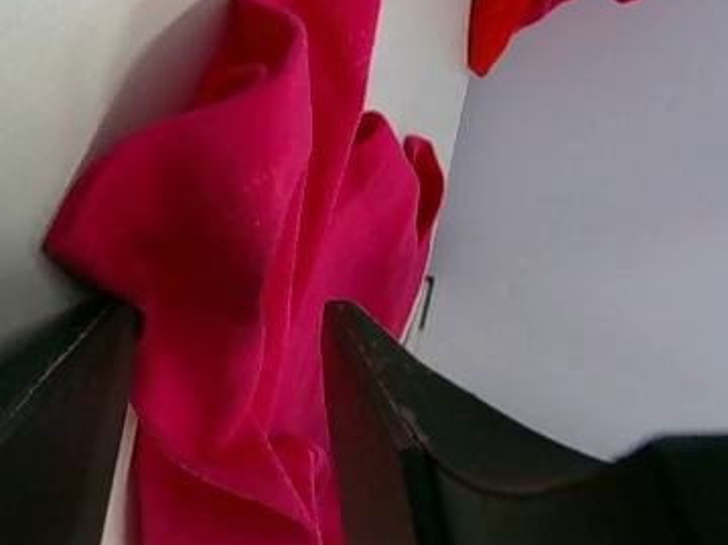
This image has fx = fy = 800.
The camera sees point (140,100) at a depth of 13.5 centimetres.
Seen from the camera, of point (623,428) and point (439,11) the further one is point (623,428).
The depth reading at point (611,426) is 117.7 centimetres.
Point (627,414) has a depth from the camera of 115.9 centimetres.
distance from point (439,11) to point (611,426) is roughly 82.5 centimetres
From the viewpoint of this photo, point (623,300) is 106.6 centimetres away.
